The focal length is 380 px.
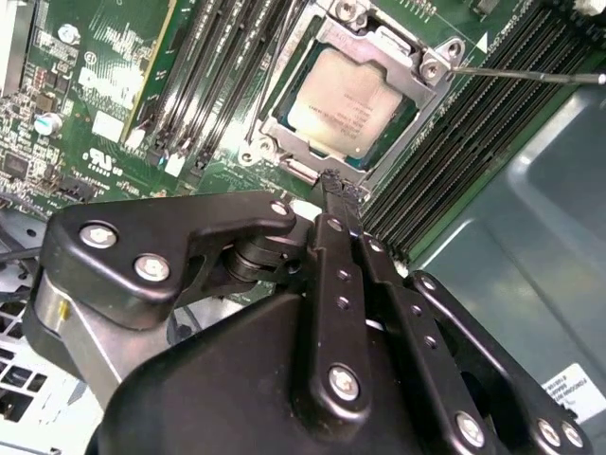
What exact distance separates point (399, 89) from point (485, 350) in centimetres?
11.8

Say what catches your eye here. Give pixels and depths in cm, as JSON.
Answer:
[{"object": "board", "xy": [103, 94], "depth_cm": 17.6}, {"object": "cover", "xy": [379, 39], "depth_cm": 15.7}, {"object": "cpu", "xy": [350, 100], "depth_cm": 17.2}, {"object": "thin lever", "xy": [530, 74], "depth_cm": 12.5}]

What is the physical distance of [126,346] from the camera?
6.7 centimetres

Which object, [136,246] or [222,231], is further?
[222,231]

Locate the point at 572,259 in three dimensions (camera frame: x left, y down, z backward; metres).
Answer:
(-0.106, 0.013, -0.146)

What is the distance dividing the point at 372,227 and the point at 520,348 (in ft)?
0.31

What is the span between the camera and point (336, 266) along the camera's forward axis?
96 mm

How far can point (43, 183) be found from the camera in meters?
0.20

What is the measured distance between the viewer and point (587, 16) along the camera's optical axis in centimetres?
15.3

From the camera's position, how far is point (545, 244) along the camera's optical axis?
0.16 m

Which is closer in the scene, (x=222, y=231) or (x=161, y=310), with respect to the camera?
(x=161, y=310)

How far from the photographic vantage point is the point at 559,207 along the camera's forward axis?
163mm

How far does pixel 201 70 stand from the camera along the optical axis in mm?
168

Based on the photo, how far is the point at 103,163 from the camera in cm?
19.6

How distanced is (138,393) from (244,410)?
0.02 m

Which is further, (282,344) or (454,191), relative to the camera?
(454,191)

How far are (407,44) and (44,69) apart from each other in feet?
0.54

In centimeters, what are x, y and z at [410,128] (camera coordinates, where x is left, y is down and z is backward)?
(-5.4, -4.8, -18.5)
